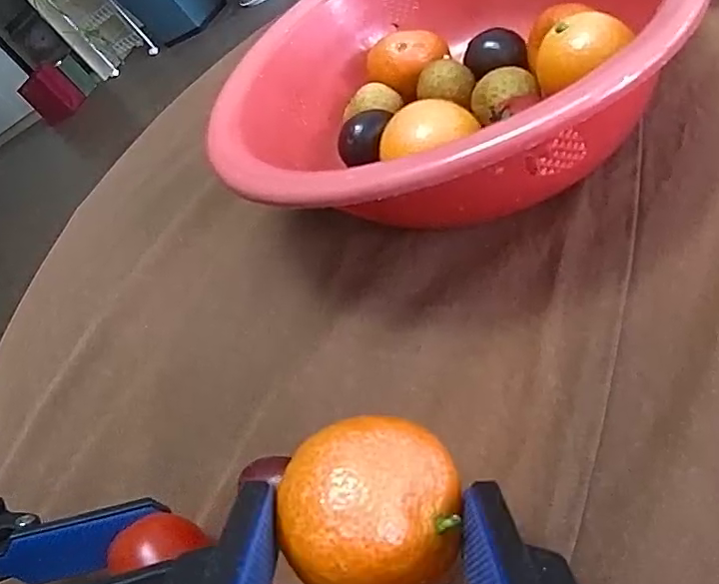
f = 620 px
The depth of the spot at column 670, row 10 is 0.139 metres.
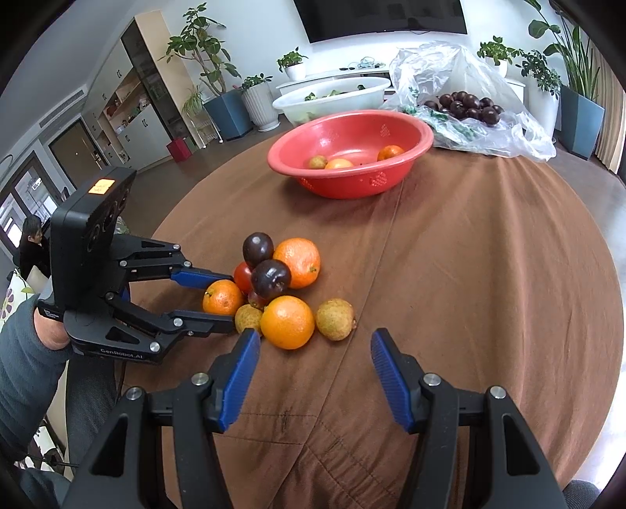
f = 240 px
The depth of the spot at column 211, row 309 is 0.181 metres.
